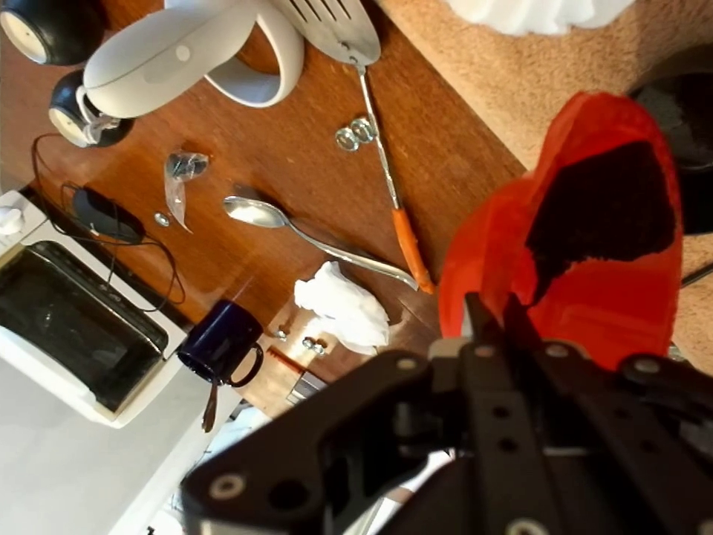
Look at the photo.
**In this picture, how far from the camera is the surface at (390, 47)?**
~33.2 centimeters

**What depth does the camera see the surface at (122, 302) at?**
~94.8 centimeters

**What's the depth of the surface at (653, 358) in this frame?**
~11.7 centimeters

**How far off is the surface at (147, 488) from whoever took this picture?**
~179.5 centimeters

